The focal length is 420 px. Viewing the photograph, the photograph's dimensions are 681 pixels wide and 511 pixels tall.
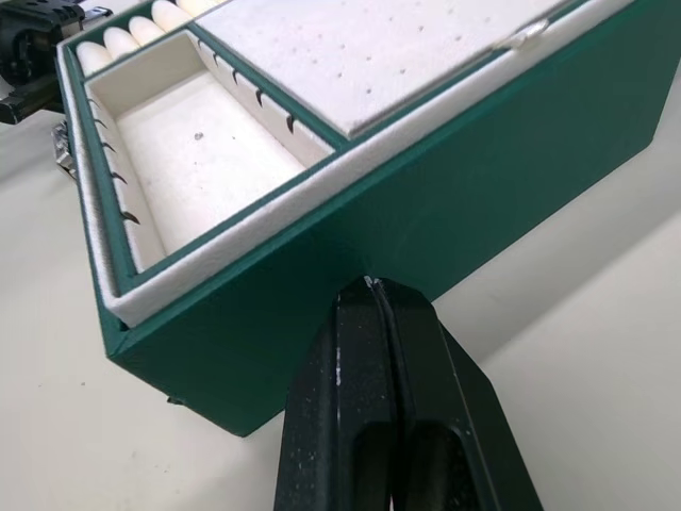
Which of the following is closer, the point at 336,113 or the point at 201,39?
the point at 336,113

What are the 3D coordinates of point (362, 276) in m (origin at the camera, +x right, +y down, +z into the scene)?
(0.005, 0.006, 0.097)

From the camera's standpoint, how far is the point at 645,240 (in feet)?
0.405

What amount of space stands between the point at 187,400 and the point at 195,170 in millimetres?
92

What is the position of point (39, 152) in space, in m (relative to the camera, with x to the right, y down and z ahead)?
(-0.222, -0.073, 0.301)

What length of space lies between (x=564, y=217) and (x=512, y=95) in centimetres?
6.2

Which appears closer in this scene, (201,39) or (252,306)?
(252,306)

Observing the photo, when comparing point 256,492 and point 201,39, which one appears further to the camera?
point 201,39

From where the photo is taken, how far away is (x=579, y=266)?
0.124m

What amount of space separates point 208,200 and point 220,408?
7.2 centimetres

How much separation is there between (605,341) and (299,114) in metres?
0.104

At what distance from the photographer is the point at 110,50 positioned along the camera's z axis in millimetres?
207

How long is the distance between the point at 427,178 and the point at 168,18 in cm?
19.1

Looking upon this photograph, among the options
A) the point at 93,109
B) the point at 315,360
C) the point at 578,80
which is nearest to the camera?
the point at 315,360

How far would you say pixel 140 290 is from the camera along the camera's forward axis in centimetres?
7.6

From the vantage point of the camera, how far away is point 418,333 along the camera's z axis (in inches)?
2.71

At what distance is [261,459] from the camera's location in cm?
11.9

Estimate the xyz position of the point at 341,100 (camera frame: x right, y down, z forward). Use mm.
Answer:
(0, -40, 109)

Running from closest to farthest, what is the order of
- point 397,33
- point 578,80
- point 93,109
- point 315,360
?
point 315,360 < point 578,80 < point 397,33 < point 93,109

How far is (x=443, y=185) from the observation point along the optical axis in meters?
0.095

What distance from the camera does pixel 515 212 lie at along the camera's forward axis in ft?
0.400

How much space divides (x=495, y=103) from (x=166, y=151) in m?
0.132

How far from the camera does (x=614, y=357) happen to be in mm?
108
